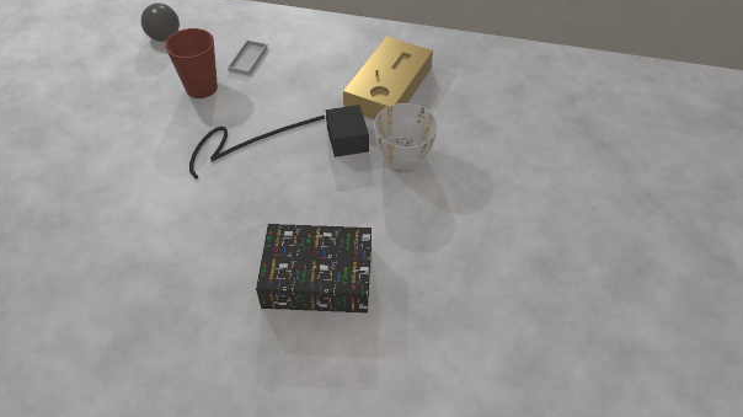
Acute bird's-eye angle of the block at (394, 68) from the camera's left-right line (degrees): 64
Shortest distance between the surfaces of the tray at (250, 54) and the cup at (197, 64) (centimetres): 3
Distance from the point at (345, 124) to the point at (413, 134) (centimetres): 11
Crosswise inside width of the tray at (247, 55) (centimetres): 4
